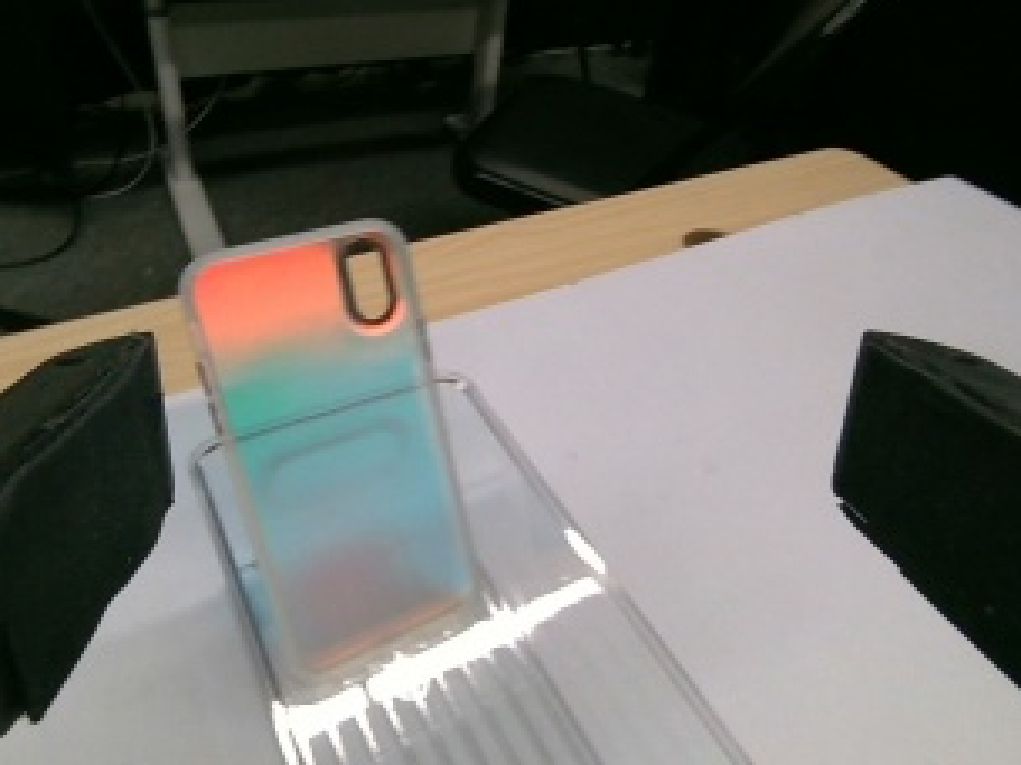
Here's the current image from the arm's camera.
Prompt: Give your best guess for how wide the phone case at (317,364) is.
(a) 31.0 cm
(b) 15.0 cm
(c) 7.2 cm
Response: c

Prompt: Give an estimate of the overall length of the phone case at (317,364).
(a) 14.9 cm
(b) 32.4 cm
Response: a

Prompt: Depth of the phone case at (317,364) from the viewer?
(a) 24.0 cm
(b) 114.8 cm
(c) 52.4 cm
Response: a

